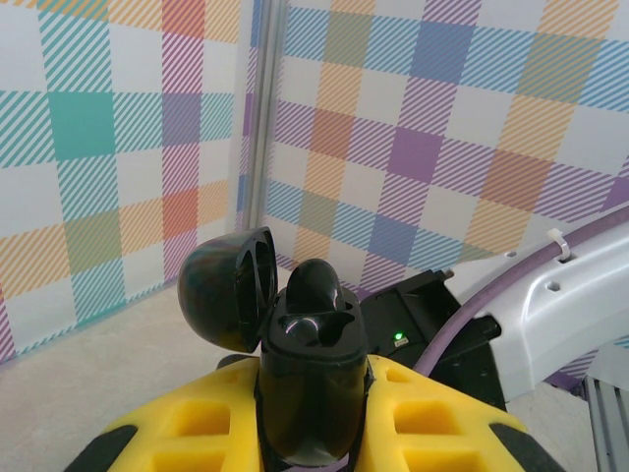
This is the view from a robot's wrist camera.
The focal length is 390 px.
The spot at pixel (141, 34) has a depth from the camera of 55.5 centimetres.
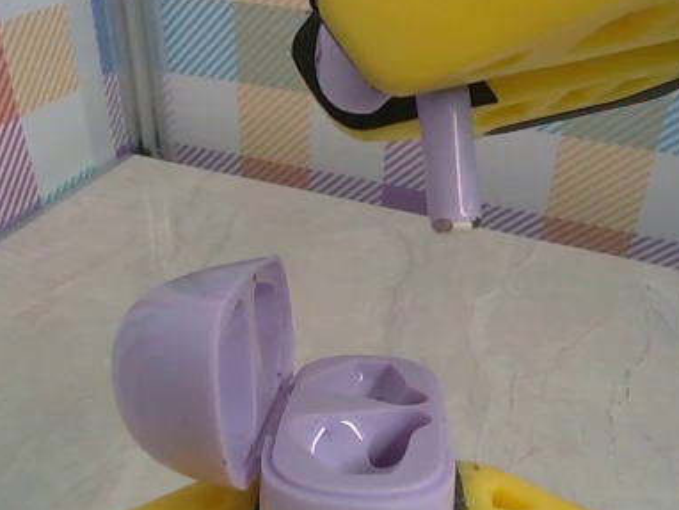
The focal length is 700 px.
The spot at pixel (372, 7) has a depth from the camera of 7.3 centimetres.
